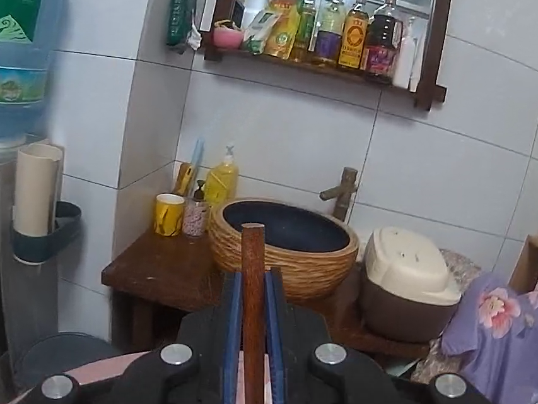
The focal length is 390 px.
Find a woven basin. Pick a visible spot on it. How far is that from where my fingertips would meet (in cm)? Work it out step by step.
Where the fingertips would meet: pixel (252, 282), depth ≈ 13.1 cm
Woven basin: pixel (307, 257), depth ≈ 81.3 cm
Ahead = object depth - fingertip depth = 81.3 - 13.1 = 68.2 cm
Right of the fingertips ≈ 11.6 cm
Down from the fingertips ≈ 12.8 cm
Total distance = sqrt(ahead^2 + right^2 + down^2) = sqrt(68.2^2 + 11.6^2 + 12.8^2) = 70.4 cm
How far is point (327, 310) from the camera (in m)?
0.872
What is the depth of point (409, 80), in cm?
103.6
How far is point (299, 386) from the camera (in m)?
0.071
